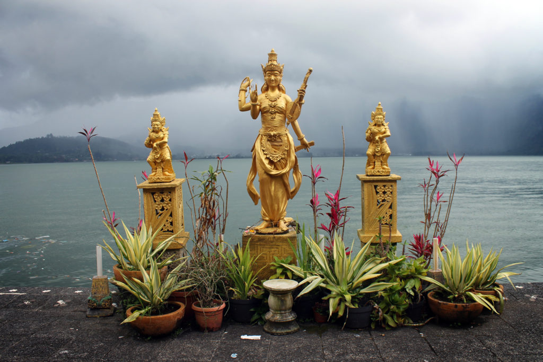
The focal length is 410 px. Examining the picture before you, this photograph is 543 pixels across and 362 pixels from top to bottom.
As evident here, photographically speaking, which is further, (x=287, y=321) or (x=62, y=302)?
(x=62, y=302)

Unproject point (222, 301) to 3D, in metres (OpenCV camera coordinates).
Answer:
(-0.56, 1.38, 4.69)

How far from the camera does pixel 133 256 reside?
490 centimetres

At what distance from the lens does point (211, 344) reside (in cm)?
431

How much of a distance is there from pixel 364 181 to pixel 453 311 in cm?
207

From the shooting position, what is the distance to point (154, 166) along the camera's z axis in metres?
5.91

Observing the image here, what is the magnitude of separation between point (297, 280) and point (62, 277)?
7937 millimetres

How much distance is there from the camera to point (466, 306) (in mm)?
4438

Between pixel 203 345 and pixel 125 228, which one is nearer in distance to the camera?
pixel 203 345

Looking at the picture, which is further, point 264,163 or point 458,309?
point 264,163

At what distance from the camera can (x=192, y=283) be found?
4734mm

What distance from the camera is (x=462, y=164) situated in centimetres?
7719

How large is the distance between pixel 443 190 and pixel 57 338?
1317 inches

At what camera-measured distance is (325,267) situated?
4676 millimetres

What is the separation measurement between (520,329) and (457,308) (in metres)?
0.73

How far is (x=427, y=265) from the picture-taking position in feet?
17.0

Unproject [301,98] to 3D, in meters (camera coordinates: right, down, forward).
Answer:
(0.40, -1.07, 5.29)

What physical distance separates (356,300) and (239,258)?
1459 mm

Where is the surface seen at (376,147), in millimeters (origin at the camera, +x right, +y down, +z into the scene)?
(1487, -482, 5797)

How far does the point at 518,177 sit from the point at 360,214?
1312 inches

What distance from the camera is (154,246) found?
5.76m
